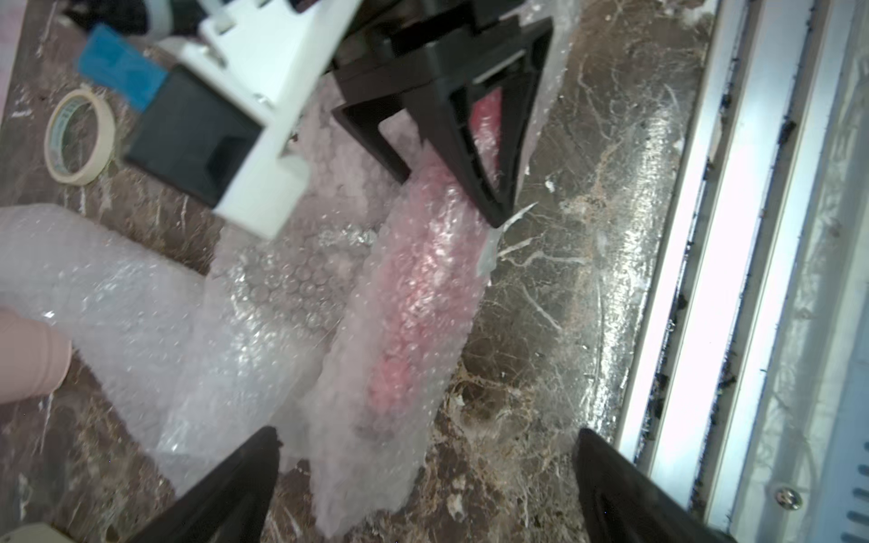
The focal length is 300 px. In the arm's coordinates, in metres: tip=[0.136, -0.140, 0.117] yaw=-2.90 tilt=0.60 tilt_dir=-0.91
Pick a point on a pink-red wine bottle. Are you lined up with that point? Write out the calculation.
Pink-red wine bottle: at (413, 301)
Spot straight below the gripper: (468, 363)
Gap right in the picture ≈ -0.018 m
Gap up in the picture ≈ 0.040 m
Picture right, in the arm's axes = (cos(yaw), sin(yaw)) = (cos(-2.90), sin(-2.90)) = (-0.971, -0.239)
Picture up, in the arm's axes = (-sin(yaw), cos(yaw)) = (0.239, -0.971)
Move = gap right × picture right + gap up × picture up = -0.018 × (-0.971, -0.239) + 0.040 × (0.239, -0.971) = (0.027, -0.035) m
Goal = tip + move = (0.136, -0.140) + (0.027, -0.035) = (0.163, -0.175) m
Distance to move = √(0.027² + (-0.035)²) = 0.044 m
Lined up (within 0.02 m)? 0.044 ≥ 0.02, so no
